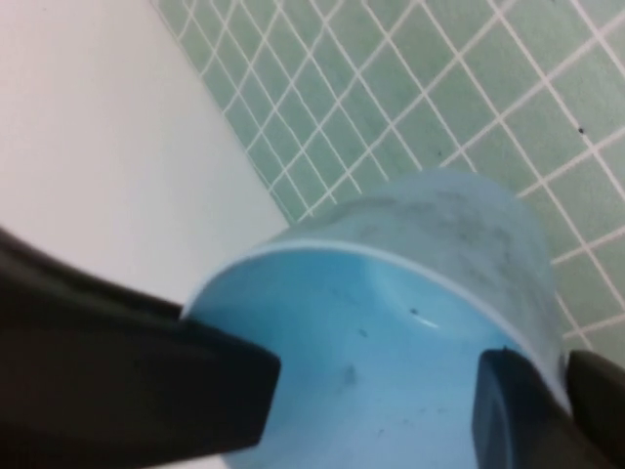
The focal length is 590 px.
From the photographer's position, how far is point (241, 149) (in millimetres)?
636

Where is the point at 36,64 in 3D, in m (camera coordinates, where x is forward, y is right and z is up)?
(0.598, -0.273, 0.179)

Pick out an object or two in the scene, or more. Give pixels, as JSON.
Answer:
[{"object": "cup", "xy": [391, 323]}]

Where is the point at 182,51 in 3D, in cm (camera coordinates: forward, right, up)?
(65.9, -14.0, 21.3)

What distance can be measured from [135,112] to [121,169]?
6.8 centimetres

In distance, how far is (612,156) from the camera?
0.380 meters

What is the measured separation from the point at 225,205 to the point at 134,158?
10.1 centimetres

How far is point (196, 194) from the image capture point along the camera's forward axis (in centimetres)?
59.7

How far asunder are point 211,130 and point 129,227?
0.142m

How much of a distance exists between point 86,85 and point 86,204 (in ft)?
0.441

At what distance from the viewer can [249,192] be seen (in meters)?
0.616

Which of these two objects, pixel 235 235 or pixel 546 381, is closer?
pixel 546 381

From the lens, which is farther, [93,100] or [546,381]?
[93,100]

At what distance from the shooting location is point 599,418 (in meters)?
0.087

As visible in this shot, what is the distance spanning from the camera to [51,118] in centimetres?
58.3

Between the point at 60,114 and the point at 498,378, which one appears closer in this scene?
the point at 498,378

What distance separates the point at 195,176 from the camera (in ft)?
1.985

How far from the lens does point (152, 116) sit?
0.617m
